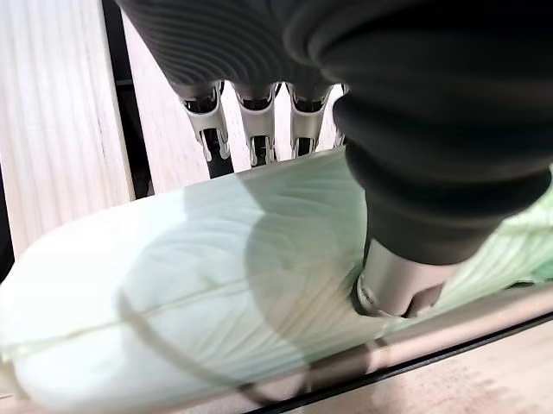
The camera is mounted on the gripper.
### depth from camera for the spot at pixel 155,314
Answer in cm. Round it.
8

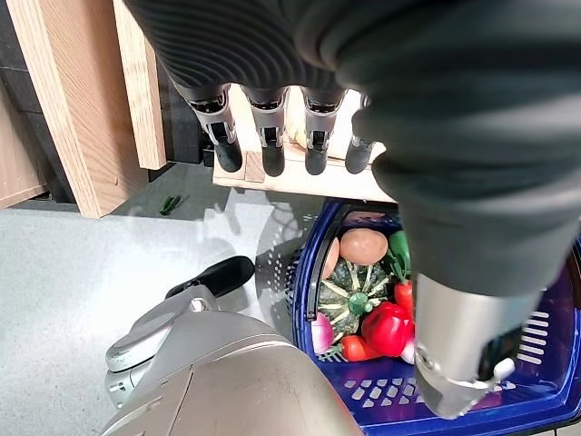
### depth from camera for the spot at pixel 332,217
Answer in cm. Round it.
35

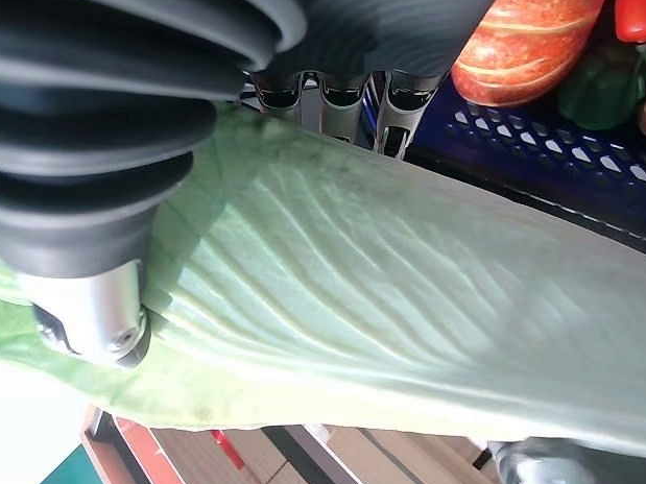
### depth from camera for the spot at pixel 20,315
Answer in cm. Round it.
11

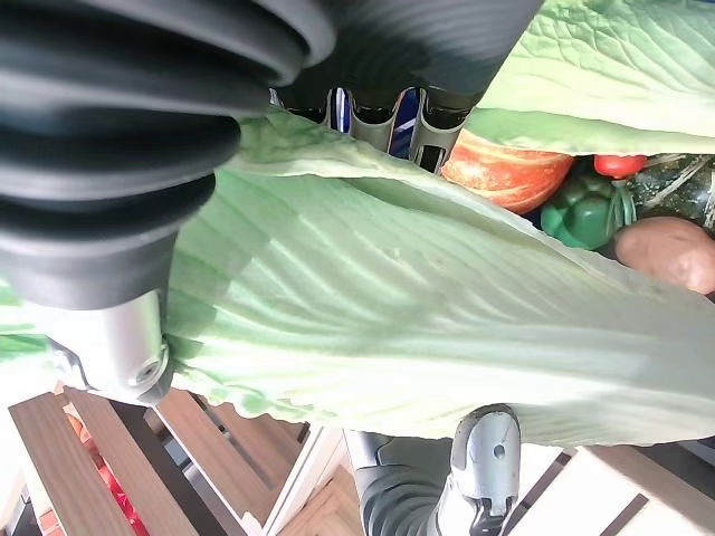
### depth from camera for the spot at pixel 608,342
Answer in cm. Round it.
11

